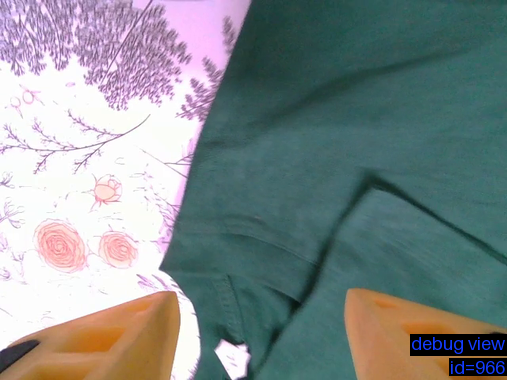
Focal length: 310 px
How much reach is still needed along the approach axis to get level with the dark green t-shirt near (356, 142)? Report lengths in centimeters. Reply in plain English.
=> Counting only the direction the gripper points, the dark green t-shirt near (356, 142) is ahead of the jaw tips by 8cm.
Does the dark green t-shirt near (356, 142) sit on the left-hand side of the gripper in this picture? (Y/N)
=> N.
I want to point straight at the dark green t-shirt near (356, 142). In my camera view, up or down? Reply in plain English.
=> To aim directly at the dark green t-shirt near (356, 142), the end effector must shift, in its own camera frame, up.
